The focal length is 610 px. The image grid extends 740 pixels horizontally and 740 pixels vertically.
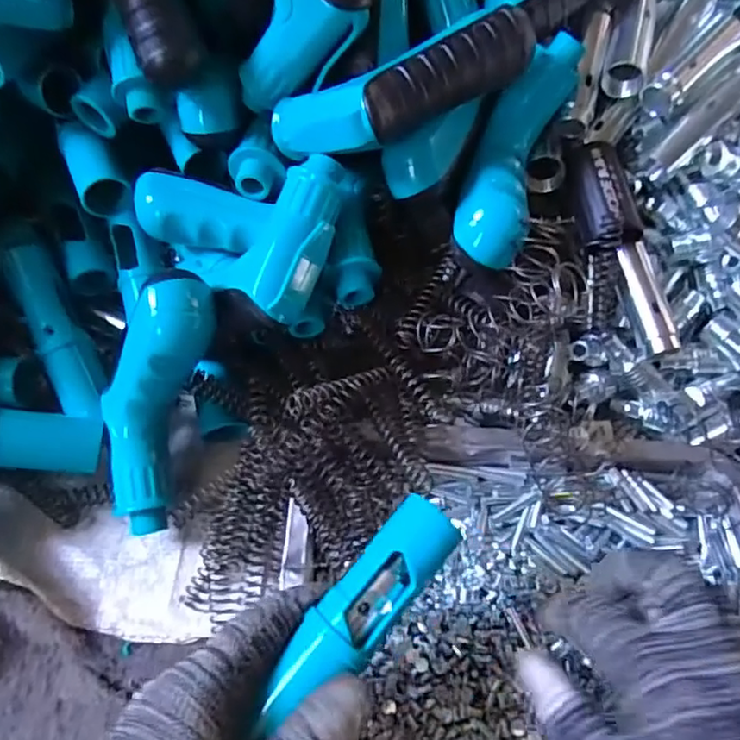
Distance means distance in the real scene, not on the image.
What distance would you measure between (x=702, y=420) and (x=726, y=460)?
0.026m

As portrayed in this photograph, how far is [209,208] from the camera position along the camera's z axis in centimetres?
35.3

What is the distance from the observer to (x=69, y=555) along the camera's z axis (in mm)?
343

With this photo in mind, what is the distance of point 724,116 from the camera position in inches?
14.35

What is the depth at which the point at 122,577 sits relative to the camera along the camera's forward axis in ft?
1.125

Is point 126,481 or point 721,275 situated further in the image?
point 721,275

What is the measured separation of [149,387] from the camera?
1.030 feet

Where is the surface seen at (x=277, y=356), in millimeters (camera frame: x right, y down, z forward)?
(-53, -8, 354)

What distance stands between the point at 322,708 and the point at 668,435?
0.266 meters

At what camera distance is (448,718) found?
0.299m

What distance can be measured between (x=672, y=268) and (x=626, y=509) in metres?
0.159

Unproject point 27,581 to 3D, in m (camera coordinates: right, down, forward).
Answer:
(-0.179, 0.110, 0.320)

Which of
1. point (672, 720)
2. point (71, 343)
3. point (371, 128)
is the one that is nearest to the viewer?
point (672, 720)

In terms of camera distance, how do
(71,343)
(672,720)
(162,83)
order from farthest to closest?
1. (71,343)
2. (162,83)
3. (672,720)

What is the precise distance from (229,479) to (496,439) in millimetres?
153

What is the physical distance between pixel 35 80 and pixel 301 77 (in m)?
0.163

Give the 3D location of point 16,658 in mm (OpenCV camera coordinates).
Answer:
(-183, 149, 318)

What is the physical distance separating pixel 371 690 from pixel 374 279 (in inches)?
8.19

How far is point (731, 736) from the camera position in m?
0.212

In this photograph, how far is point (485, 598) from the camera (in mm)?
323

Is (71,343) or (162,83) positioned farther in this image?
(71,343)

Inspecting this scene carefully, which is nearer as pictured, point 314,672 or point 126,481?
point 314,672

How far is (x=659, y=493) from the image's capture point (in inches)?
13.51
